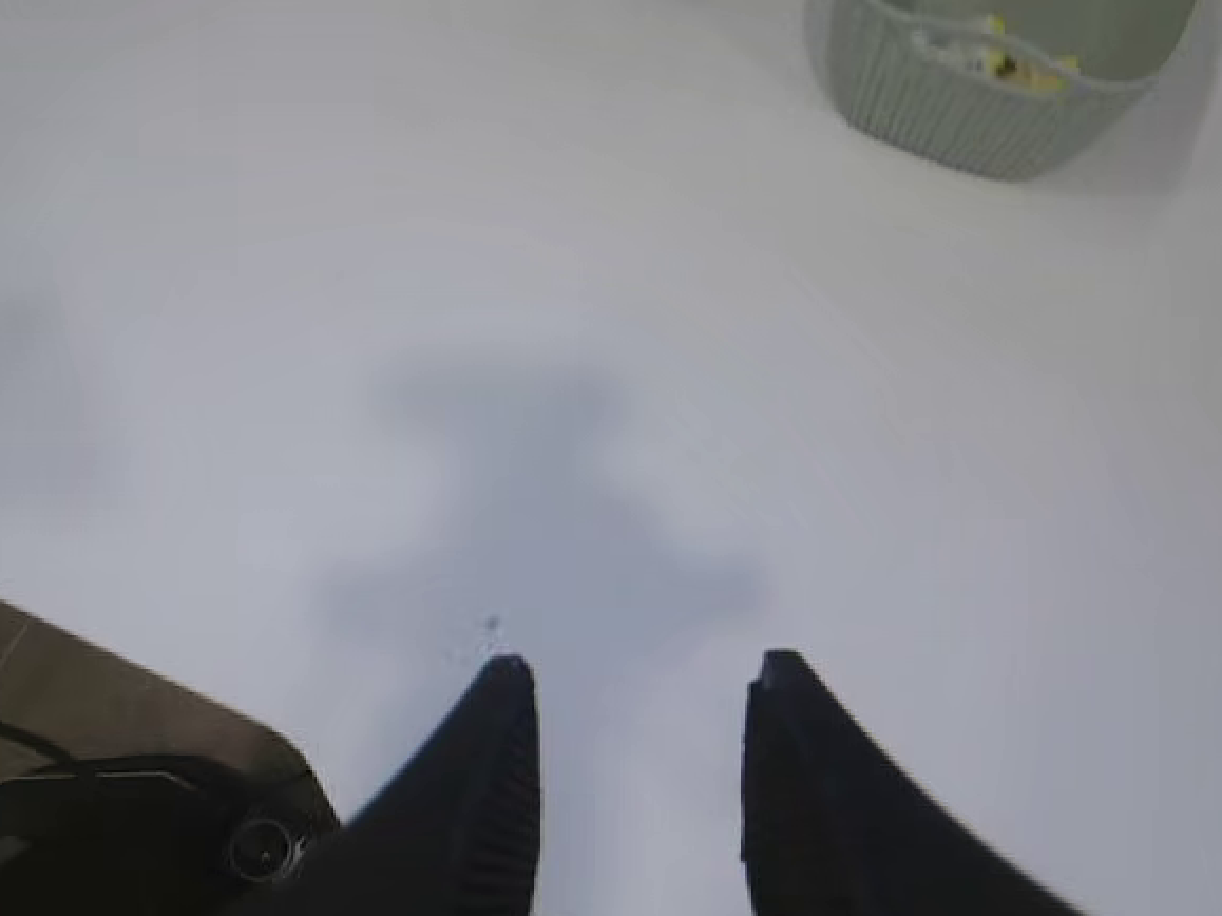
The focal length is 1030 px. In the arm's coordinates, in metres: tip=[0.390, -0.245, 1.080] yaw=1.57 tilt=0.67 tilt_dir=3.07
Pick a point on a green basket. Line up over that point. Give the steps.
Green basket: pixel (961, 96)
Going straight down, the gripper lands at: (582, 708)
Gap right in the image ≈ 0.166 m
Gap up in the image ≈ 0.262 m
Image right, in the arm's axes = (cos(yaw), sin(yaw)) = (cos(1.57), sin(1.57)) = (0.001, 1.000)
Image up, in the arm's axes = (-sin(yaw), cos(yaw)) = (-1.000, 0.001)
Move = gap right × image right + gap up × image up = 0.166 × (0.001, 1.000) + 0.262 × (-1.000, 0.001) = (-0.262, 0.166) m
Target = tip + move = (0.390, -0.245) + (-0.262, 0.166) = (0.128, -0.079) m
Length of the move = √((-0.262)² + 0.166²) = 0.310 m
Lined up to begin with (within 0.02 m)? 0.310 ≥ 0.02, so no
